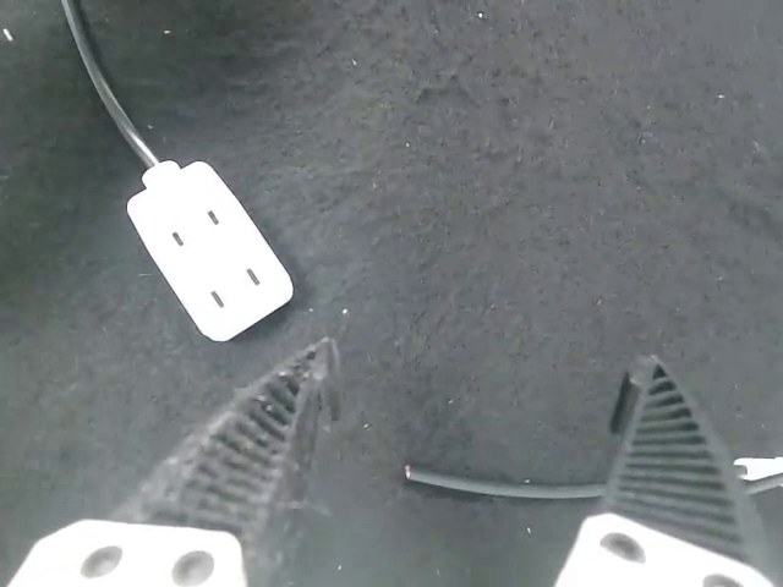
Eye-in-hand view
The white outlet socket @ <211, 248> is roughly three centimetres across.
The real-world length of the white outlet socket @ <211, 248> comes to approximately six centimetres.
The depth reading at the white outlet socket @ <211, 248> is seventeen centimetres.
